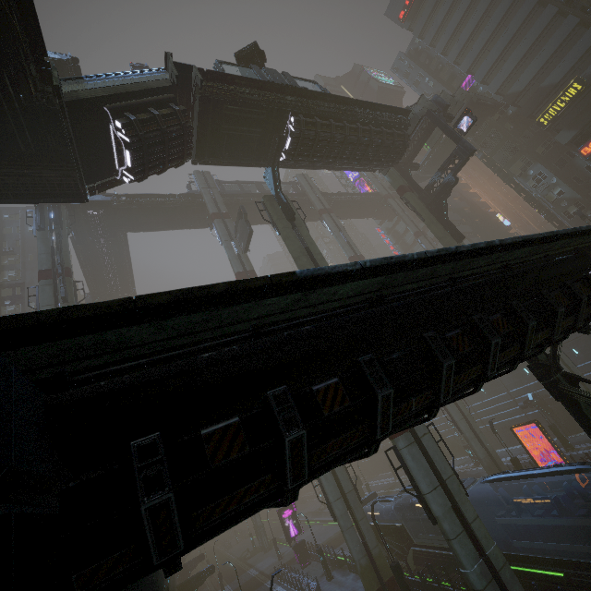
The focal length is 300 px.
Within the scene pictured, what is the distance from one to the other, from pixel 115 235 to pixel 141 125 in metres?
26.4

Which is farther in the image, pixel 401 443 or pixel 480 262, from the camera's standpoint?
pixel 401 443

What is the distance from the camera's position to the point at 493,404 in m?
38.5

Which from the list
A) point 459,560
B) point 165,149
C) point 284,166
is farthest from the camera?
point 284,166

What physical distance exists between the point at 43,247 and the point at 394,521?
3623 centimetres

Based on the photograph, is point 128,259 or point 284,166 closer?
point 284,166

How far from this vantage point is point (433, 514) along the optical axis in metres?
13.3

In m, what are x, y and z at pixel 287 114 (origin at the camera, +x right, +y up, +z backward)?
(-0.53, 12.22, -20.00)

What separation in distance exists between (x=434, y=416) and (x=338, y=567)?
33659mm

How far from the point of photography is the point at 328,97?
21.0m

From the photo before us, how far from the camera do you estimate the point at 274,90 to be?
62.4 ft

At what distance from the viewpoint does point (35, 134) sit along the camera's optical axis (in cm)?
1275

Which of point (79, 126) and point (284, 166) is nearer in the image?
point (79, 126)

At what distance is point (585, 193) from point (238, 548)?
3238 inches

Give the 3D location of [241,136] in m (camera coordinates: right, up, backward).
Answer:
(-3.63, 10.71, -19.88)

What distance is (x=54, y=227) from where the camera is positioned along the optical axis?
1042 inches

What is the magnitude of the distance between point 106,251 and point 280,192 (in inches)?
1072

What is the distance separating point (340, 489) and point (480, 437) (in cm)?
1618

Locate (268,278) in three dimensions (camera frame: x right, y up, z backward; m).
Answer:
(-0.28, 0.18, -3.05)

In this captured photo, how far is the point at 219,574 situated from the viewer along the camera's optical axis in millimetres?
36281

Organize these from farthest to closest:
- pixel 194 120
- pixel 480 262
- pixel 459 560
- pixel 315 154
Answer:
pixel 315 154
pixel 194 120
pixel 459 560
pixel 480 262

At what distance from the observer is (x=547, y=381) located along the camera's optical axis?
9.72 meters

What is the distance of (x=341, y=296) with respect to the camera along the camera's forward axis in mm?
4383
